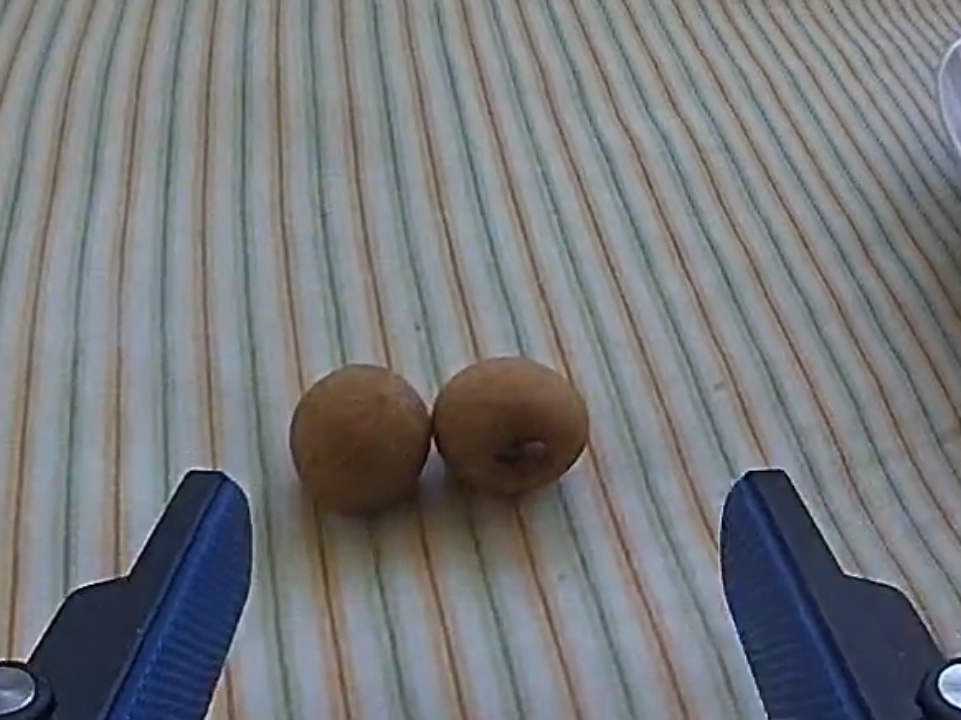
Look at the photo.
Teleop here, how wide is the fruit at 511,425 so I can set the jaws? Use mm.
About 27 mm.
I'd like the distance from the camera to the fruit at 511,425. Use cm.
17.6 cm, roughly.
